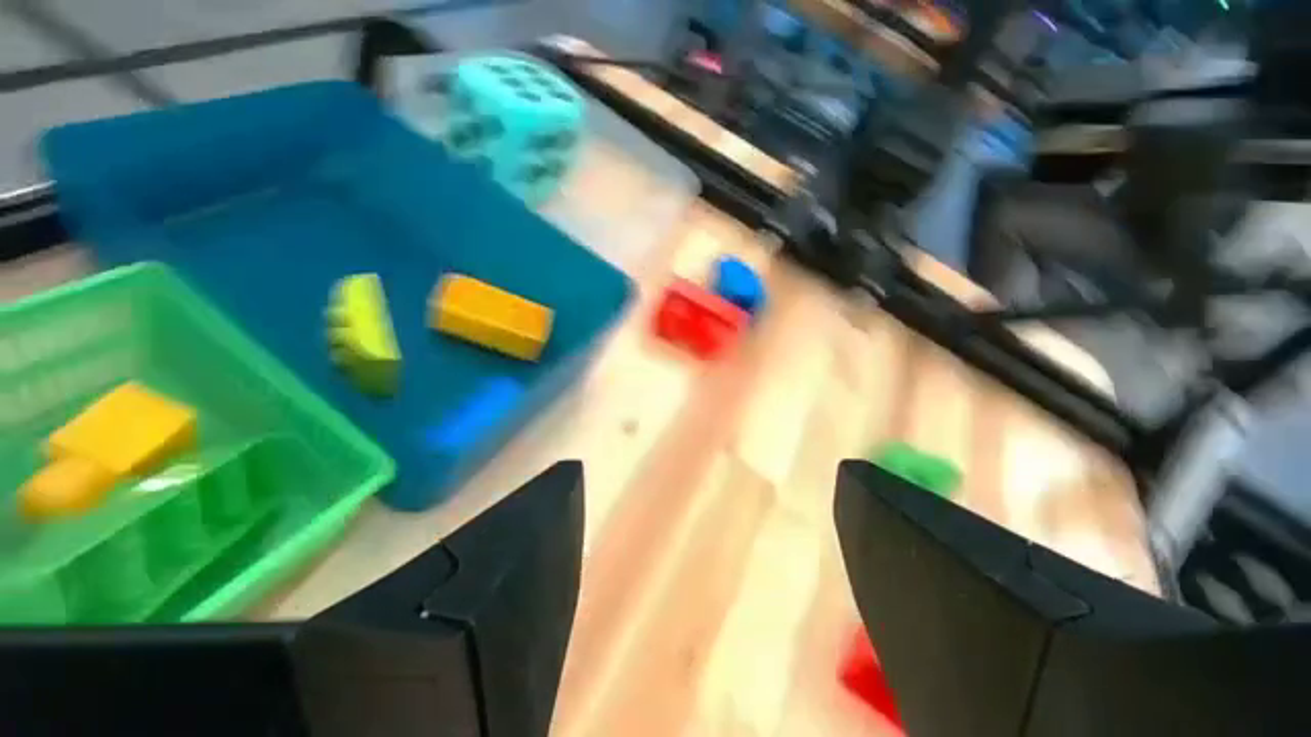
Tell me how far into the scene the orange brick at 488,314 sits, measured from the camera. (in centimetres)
About 40.1 cm.
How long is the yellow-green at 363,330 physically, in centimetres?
About 6.7 cm.
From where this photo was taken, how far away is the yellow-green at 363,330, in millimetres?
About 344 mm.
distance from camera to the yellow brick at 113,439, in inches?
About 10.2 in.
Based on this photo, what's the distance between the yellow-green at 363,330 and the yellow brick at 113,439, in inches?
About 4.5 in.
